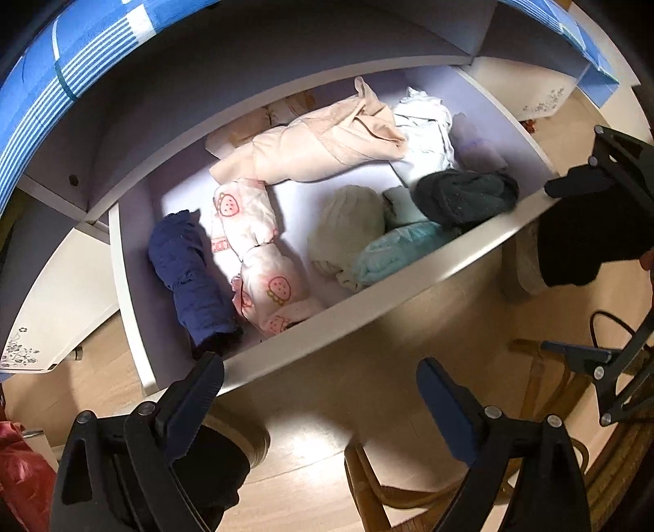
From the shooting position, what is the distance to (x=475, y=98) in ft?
0.686

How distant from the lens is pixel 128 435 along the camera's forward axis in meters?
0.048

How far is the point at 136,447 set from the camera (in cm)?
4.5

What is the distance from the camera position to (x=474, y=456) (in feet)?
0.174

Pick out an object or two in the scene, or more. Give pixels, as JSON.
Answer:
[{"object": "navy roll", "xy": [192, 266]}, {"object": "red cloth", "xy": [20, 483]}, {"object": "drawer", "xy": [122, 262]}, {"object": "teal roll", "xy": [400, 250]}]

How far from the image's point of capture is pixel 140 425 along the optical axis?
0.179 ft

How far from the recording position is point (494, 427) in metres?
0.055
